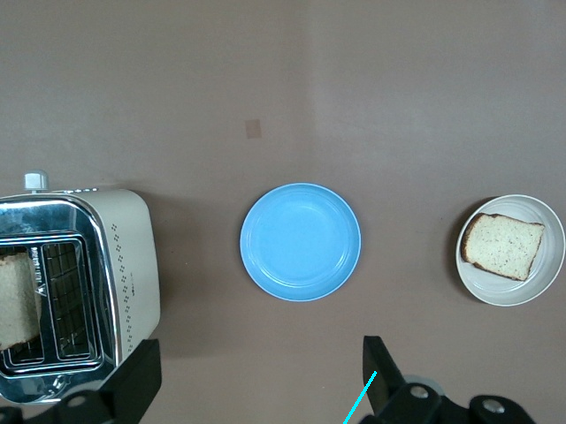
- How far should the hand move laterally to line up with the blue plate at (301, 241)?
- Estimate: 35 millimeters right.
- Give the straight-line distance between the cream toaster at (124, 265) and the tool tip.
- The fingertips are 331 millimeters from the cream toaster at (124, 265).
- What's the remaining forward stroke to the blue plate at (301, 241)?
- Roughly 415 millimeters.
